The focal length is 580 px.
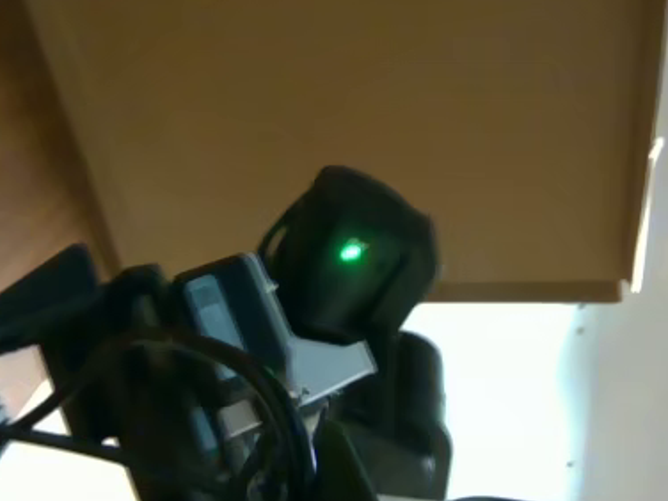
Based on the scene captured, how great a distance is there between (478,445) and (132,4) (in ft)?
9.279

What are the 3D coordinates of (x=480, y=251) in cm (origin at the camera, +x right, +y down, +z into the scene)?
(21.0, 0.1, 83.8)

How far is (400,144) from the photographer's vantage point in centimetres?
77.9

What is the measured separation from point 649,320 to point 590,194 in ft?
7.052

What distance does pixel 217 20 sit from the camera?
2.427 ft

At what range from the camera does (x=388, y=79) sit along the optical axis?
74.1cm

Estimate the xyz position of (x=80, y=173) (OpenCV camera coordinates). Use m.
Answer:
(-0.386, -0.118, 0.862)

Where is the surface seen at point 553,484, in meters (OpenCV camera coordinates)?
(1.140, 1.217, 3.039)

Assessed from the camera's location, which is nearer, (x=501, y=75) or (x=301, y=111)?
(x=501, y=75)

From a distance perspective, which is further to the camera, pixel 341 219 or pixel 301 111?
pixel 301 111

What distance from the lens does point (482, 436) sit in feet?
9.830

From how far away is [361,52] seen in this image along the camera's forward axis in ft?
2.400

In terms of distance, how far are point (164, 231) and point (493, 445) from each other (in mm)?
2576

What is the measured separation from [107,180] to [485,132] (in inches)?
22.24

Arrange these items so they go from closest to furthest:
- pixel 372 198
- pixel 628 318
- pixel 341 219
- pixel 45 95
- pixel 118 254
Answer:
pixel 341 219 → pixel 372 198 → pixel 45 95 → pixel 118 254 → pixel 628 318

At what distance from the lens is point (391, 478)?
27.8 cm

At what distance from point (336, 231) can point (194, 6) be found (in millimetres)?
610

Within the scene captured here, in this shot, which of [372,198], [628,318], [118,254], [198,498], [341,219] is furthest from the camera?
[628,318]

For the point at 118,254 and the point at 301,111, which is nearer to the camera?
the point at 301,111

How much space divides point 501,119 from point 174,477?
0.651 meters

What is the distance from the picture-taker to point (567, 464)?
2.968m

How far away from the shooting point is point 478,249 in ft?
2.745

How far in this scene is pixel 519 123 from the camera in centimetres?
73.9
